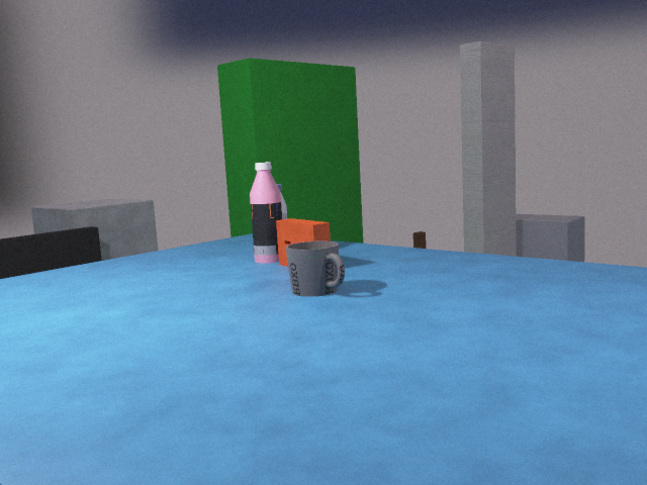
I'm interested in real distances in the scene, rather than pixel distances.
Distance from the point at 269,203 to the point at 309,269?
About 31 cm
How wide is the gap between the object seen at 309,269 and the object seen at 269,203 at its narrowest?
About 23 cm
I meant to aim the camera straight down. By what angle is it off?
About 81 degrees
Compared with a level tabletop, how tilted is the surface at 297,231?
About 90 degrees
